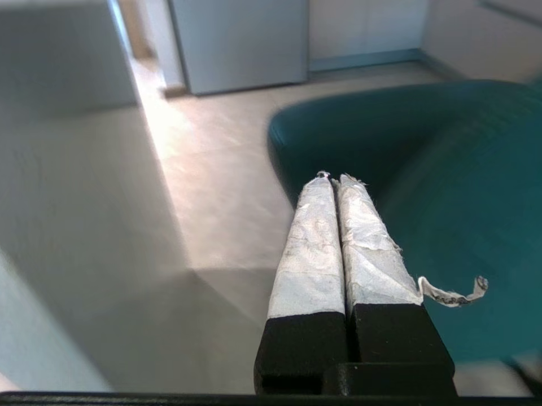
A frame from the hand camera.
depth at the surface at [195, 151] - 1.6 m.
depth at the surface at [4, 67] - 0.2 m.
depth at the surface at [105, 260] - 0.3 m.
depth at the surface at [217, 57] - 1.9 m.
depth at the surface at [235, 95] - 2.0 m.
